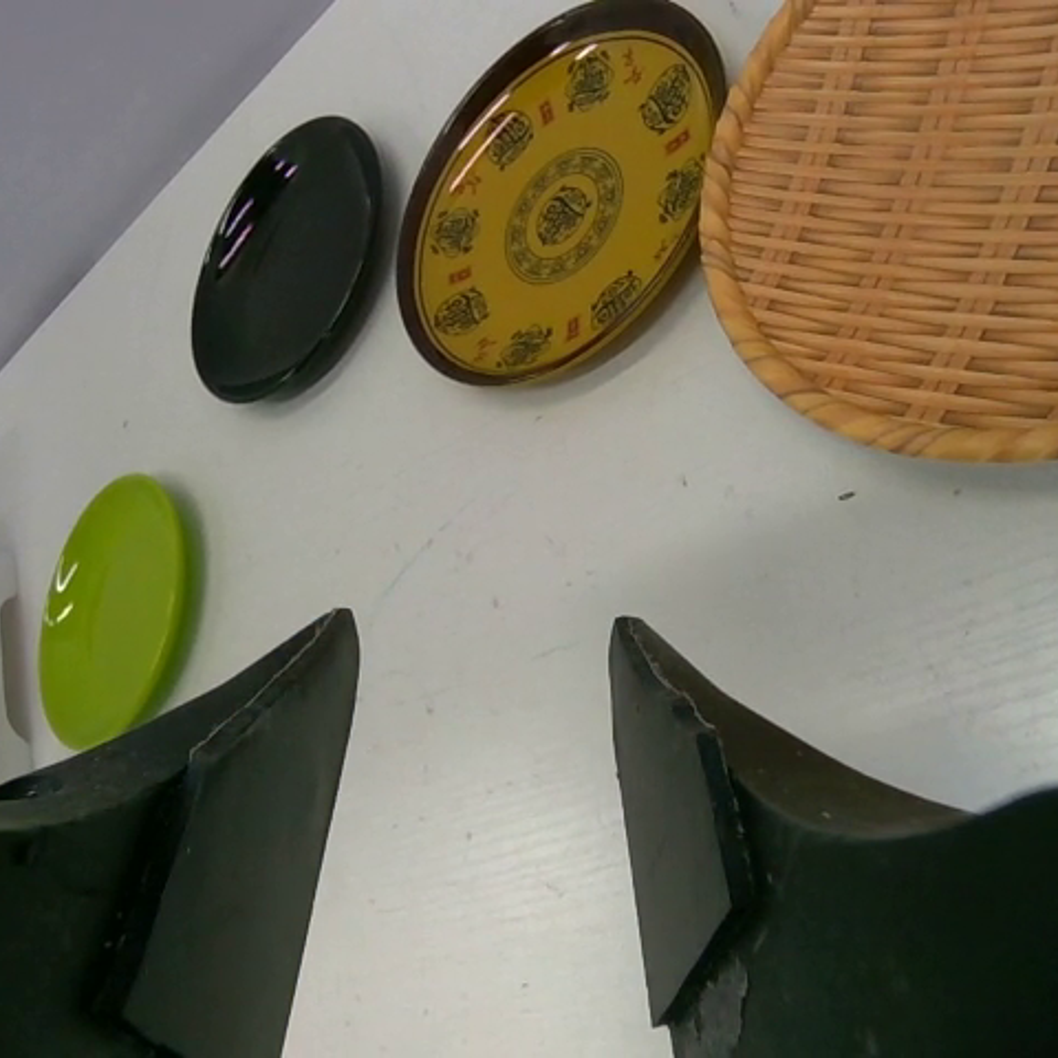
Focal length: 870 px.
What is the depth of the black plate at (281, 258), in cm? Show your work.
True size ≈ 14.6 cm
Edge pixels: (239, 402), (345, 119)
Size in pixels = sqrt((345 - 239)^2 + (402 - 119)^2) = 302 px
Depth = focal length * true size / size in pixels = 870 * 14.6 / 302 = 42.1 cm
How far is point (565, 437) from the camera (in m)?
0.303
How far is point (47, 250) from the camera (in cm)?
62.4
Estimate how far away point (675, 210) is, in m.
0.287
